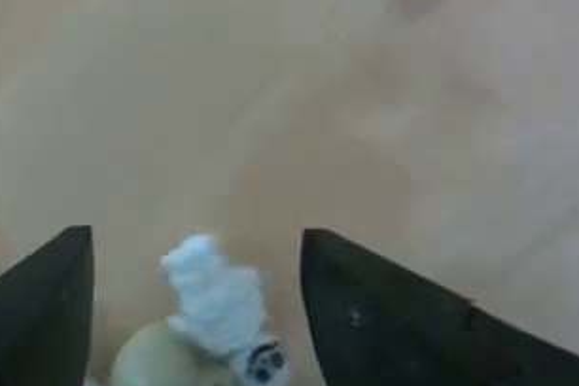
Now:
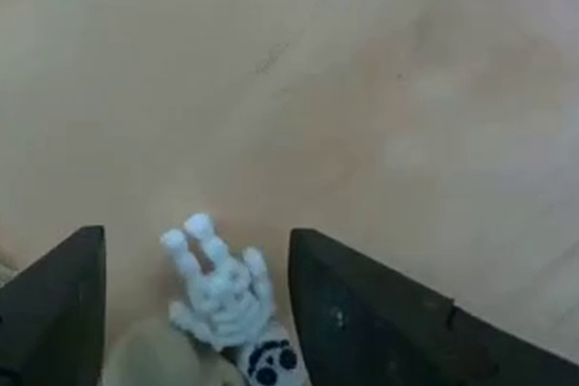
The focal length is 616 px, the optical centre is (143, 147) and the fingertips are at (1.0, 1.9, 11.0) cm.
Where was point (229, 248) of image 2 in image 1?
[226, 265]
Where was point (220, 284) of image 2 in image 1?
[218, 296]
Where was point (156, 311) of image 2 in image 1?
[157, 321]
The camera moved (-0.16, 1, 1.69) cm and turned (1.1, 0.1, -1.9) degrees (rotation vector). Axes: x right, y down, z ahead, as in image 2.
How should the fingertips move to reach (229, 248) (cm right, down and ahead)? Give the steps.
Same point in image 1: (226, 265)
Lens distortion: small
Without the rotation = (226, 265) rotated by (-1.1, -0.1, 1.9) degrees = (221, 280)
Shift in y = 280 - 248 = 32 px
Pixels from centre = 280 - 147 = 133 px
Depth = (focal length * move down - pixels from centre * move ahead) / shift = (616 * 1 - 133 * 1.69) / 32 = (616 - 224.77) / 32 = 391.23 / 32 = 12.2 cm
Right of the camera = (x - centre x) * depth / focal length = (229 - 143) * 12.2 / 616 = 1.7 cm
Down from the camera = (y - centre y) * depth / focal length = (248 - 147) * 12.2 / 616 = 2.0 cm
Offset = (right, down, depth) - fingertips = (1.7, 2.0, 12.2) - (1.0, 1.9, 11.0) = (0.7, 0.1, 1.2) cm
Is that point where the fingertips would close? maybe
